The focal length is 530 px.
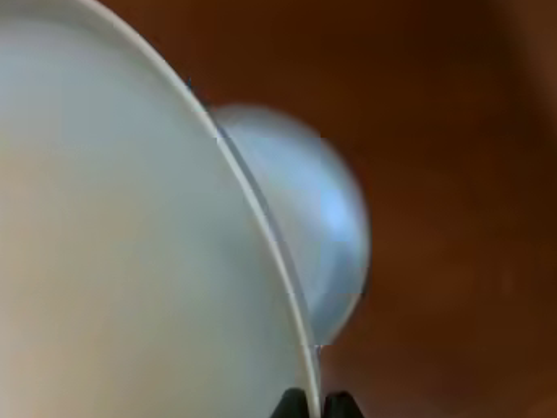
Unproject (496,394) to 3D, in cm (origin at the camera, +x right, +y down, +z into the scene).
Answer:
(19.8, 16.8, 45.8)

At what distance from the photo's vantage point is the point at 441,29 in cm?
59.8

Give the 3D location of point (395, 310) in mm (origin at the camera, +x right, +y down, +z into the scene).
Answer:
(101, 87, 443)

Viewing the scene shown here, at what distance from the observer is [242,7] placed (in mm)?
479

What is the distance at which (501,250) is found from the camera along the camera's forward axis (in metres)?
0.522

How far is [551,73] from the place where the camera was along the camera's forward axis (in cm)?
63.9

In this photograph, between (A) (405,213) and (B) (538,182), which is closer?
(A) (405,213)

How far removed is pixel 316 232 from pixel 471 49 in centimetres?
34.5

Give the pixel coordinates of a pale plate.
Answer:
(46, 255)

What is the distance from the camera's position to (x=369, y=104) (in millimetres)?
509

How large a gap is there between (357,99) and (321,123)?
0.055 m

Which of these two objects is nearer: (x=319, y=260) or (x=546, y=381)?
(x=319, y=260)

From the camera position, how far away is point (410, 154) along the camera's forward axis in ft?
1.676

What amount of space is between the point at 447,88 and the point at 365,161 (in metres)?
0.164

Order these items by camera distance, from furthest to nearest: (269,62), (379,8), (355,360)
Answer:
1. (379,8)
2. (269,62)
3. (355,360)

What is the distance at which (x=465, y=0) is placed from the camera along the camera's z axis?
0.639 meters

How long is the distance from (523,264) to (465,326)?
11.5 centimetres

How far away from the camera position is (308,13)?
0.513m
